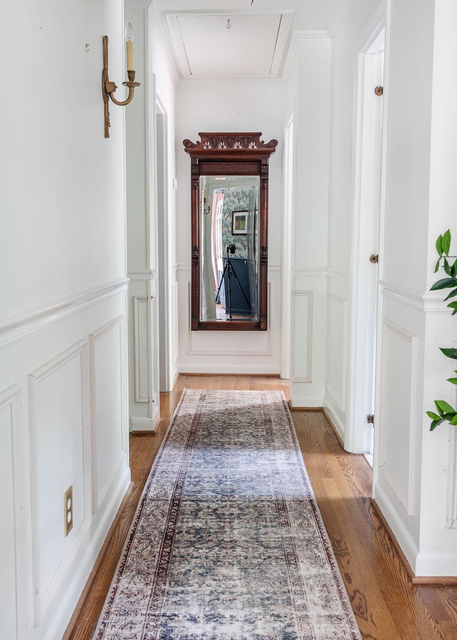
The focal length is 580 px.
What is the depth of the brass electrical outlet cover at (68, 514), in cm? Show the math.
Edges: (68, 487), (68, 534)
True size ≈ 14.4 cm
Size in pixels = 534 - 487 = 47 px
Distance = focal length × true size / size in pixels = 580 × 14.4 / 47 = 177.7 cm
